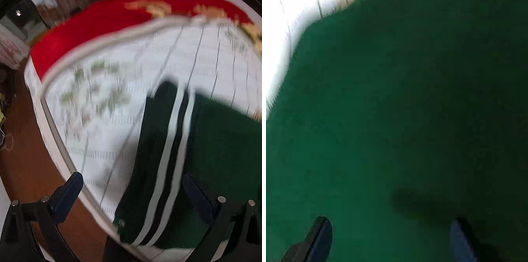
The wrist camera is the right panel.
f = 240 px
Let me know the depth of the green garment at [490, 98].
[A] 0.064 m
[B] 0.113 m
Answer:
[B]
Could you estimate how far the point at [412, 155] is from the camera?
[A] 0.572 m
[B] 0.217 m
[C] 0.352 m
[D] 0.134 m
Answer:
[D]
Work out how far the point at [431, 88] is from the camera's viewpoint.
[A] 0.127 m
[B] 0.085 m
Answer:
[A]
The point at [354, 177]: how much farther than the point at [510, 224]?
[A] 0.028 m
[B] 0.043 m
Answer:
[B]
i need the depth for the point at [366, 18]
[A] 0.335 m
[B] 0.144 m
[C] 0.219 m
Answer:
[B]
